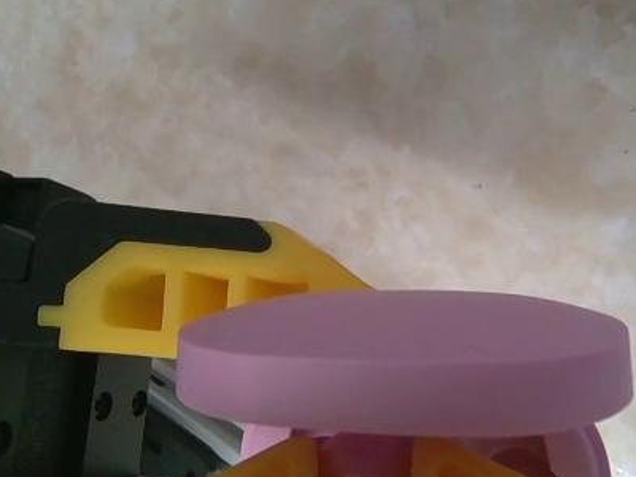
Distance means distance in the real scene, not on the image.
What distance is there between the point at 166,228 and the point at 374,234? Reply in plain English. I'd say 24.1 cm.
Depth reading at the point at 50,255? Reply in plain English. Roughly 10.9 cm from the viewpoint.
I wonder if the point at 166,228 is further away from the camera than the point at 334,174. no
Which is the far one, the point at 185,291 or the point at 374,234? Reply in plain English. The point at 374,234 is further away.
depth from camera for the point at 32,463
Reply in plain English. I'd estimate 12.8 cm.
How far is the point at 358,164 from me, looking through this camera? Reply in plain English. Looks like 34.9 cm.
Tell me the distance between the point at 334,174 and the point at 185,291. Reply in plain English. ~25.4 cm
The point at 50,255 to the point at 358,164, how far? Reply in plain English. roughly 25.4 cm
